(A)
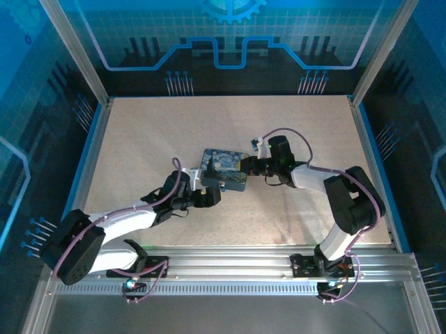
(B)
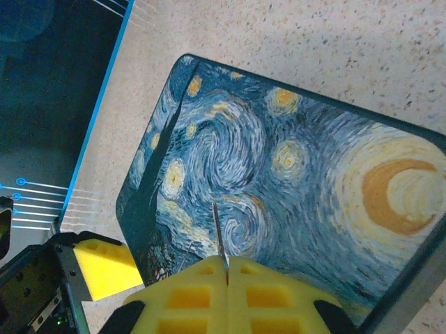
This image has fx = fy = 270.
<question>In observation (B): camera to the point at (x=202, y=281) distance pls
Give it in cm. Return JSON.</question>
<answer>{"result_cm": 7.4}</answer>
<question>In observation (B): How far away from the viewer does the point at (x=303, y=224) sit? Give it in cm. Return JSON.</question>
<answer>{"result_cm": 8.6}</answer>
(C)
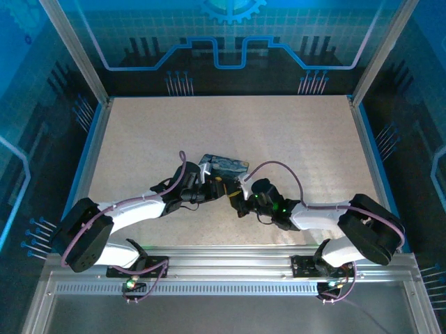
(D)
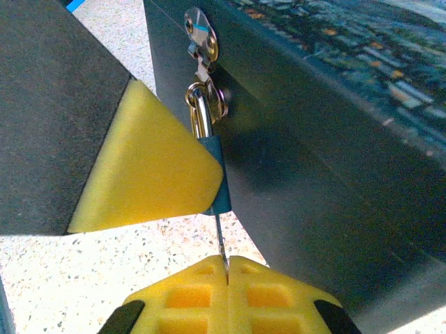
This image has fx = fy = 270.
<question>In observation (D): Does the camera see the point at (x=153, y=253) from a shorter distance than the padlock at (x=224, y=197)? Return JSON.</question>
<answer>{"result": false}</answer>
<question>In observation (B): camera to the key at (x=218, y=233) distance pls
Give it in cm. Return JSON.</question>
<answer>{"result_cm": 11.5}</answer>
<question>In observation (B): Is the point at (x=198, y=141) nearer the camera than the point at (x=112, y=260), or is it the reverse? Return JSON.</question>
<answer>{"result": "point at (x=198, y=141)"}</answer>
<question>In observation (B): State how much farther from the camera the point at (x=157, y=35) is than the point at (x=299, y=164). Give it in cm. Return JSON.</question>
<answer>{"result_cm": 33.4}</answer>
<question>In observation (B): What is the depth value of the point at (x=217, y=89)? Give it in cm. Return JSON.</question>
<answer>{"result_cm": 13.9}</answer>
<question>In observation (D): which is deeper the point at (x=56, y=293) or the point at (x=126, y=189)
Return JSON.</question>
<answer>{"result": "point at (x=56, y=293)"}</answer>
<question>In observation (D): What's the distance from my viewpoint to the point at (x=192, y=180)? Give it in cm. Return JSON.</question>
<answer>{"result_cm": 7.4}</answer>
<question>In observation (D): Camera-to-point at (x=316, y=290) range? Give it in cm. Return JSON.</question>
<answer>{"result_cm": 6.8}</answer>
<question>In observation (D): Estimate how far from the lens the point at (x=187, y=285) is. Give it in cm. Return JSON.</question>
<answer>{"result_cm": 7.2}</answer>
